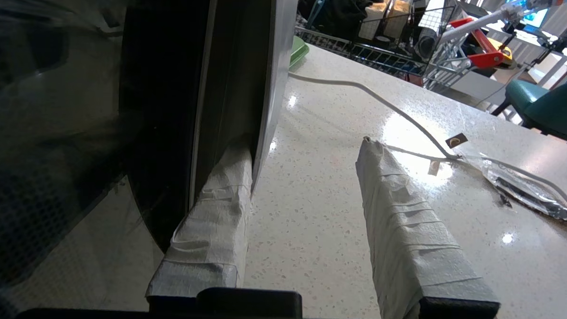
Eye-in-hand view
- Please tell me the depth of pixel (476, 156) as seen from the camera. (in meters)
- Maybe 0.496 m.
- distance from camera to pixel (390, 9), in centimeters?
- The camera is 105.2 cm from pixel (390, 9).
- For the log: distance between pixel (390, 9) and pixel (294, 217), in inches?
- About 38.9 in.
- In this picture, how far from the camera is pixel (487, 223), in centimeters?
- 40.4 cm or so.
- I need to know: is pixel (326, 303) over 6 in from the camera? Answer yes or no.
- yes
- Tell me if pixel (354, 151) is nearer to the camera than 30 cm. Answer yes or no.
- no
